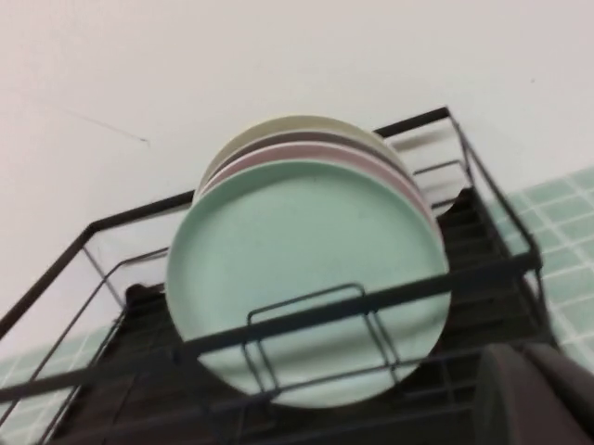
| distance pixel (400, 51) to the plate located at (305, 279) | 237 mm |
